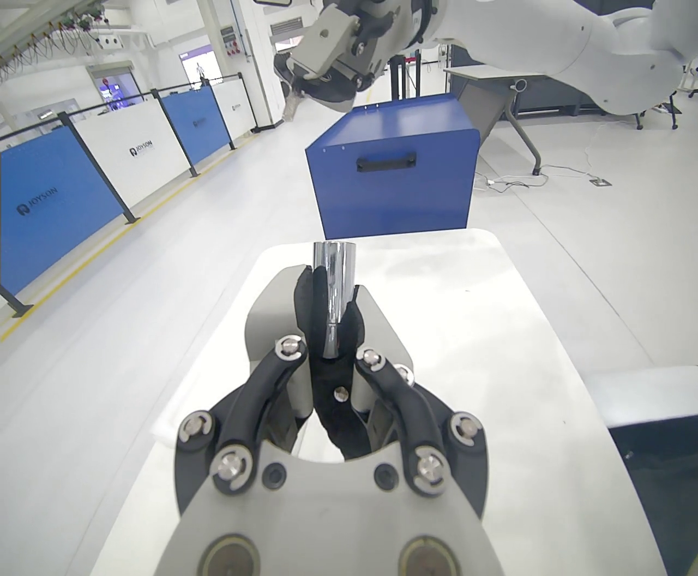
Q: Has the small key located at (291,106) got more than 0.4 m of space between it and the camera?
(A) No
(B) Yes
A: (A)
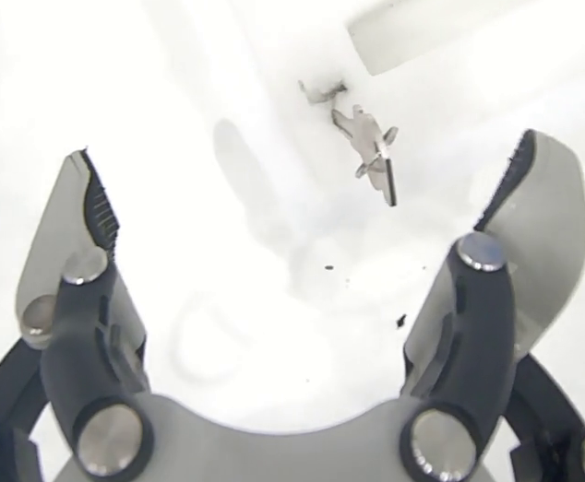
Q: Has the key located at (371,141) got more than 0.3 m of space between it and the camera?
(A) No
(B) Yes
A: (A)
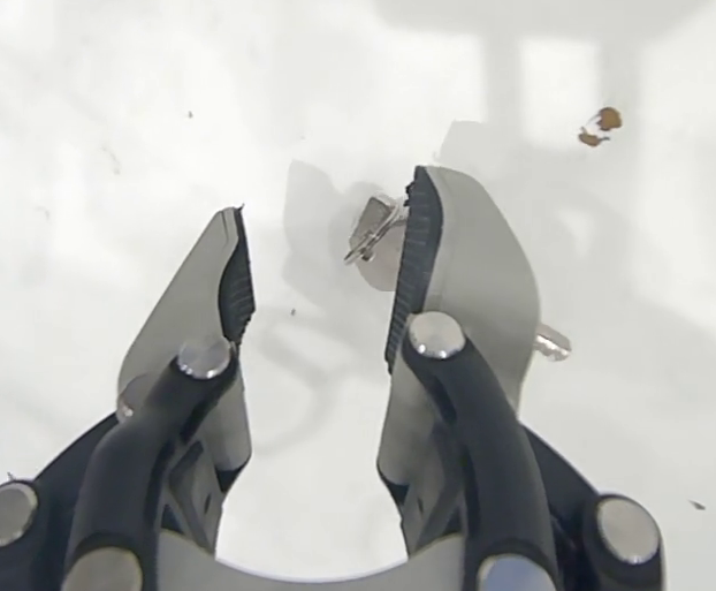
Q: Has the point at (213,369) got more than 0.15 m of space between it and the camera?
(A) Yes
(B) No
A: (B)
